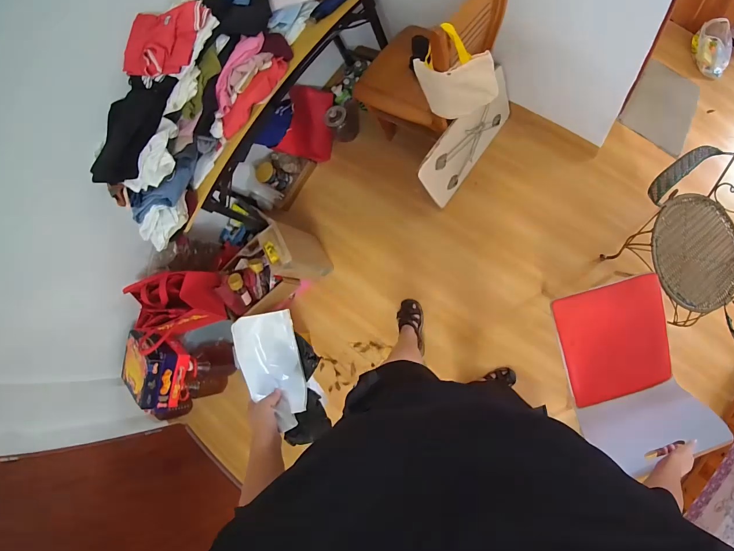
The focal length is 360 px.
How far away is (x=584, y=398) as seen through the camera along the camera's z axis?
867mm

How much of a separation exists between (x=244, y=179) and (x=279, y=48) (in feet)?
2.55

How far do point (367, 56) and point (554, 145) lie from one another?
116.0 centimetres

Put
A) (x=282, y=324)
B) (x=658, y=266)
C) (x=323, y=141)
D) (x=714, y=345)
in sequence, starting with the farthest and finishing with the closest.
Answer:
(x=323, y=141), (x=714, y=345), (x=658, y=266), (x=282, y=324)

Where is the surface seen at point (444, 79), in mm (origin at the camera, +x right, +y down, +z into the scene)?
(188, -533, 849)

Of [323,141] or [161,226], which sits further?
[323,141]

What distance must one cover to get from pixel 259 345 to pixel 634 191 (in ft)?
5.00

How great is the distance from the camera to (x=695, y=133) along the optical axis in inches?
43.85

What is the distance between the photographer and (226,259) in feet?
5.76

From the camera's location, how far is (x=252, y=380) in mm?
687

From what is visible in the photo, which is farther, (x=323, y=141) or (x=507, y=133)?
(x=323, y=141)

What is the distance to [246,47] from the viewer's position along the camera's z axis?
938mm

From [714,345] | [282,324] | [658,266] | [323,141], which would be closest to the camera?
[282,324]

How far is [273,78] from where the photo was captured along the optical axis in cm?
106.8

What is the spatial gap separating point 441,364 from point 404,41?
1407mm

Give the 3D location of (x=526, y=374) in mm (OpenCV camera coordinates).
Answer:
(655, 425, 1354)

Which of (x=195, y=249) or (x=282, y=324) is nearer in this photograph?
(x=282, y=324)

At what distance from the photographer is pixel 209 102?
1.04 metres

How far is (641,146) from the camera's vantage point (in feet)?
3.82

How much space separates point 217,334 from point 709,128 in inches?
108.59

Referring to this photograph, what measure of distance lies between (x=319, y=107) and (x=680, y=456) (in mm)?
2000

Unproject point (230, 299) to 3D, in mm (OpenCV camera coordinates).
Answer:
(-639, 111, 1570)

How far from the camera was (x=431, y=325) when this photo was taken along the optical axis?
1.51m
